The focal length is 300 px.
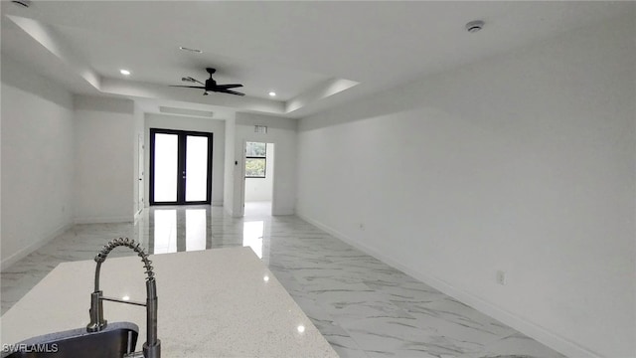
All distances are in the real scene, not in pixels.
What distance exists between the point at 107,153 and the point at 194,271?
594 centimetres

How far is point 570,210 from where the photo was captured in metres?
2.42

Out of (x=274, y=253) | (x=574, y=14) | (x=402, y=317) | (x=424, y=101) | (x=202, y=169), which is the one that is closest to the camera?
(x=574, y=14)

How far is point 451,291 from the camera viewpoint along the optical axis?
3.40 meters

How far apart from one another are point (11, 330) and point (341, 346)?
2043 mm

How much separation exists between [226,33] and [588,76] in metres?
3.04

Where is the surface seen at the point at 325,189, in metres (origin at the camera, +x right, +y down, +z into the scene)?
(0.16, 0.22, 6.41)

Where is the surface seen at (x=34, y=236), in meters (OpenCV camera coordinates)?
(-4.13, 0.83, 4.35)

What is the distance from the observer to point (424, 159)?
3865 mm

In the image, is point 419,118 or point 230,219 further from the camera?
point 230,219

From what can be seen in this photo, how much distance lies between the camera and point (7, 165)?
3.66m

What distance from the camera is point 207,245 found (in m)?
5.03

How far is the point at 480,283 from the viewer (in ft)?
10.2

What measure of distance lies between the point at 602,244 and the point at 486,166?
3.66 feet

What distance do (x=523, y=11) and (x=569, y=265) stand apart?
2.00 metres

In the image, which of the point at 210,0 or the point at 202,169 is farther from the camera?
the point at 202,169

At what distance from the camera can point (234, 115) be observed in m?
7.19

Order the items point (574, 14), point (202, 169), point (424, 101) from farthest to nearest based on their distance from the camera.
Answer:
point (202, 169)
point (424, 101)
point (574, 14)

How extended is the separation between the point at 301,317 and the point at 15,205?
4.65m

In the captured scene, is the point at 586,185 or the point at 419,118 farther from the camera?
the point at 419,118

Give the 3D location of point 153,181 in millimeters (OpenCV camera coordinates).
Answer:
(-4687, 71, 8508)

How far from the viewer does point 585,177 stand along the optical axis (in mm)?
2334

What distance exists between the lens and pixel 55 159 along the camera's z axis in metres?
5.00
